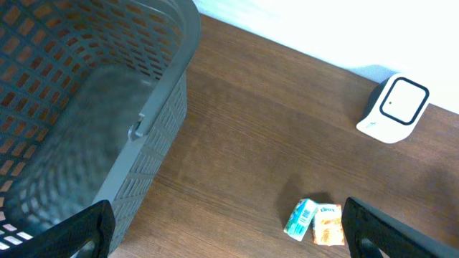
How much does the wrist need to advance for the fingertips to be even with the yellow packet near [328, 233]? roughly 246 millimetres
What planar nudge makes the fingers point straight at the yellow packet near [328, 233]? 191 millimetres to the right, 308 millimetres down
